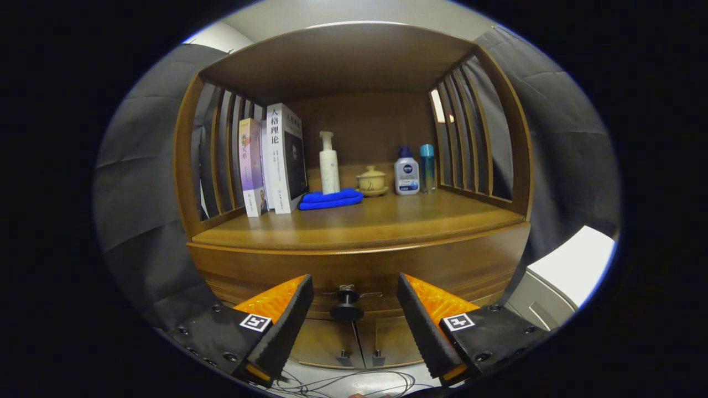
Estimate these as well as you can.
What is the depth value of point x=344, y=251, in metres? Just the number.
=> 0.181
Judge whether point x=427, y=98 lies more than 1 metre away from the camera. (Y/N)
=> N
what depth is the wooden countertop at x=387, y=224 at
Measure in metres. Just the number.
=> 0.236
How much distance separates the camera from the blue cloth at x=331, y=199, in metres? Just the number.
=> 0.368
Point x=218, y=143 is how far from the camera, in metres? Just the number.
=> 0.282
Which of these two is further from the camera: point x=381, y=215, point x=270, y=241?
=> point x=381, y=215
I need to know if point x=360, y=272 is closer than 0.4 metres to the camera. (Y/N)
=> Y
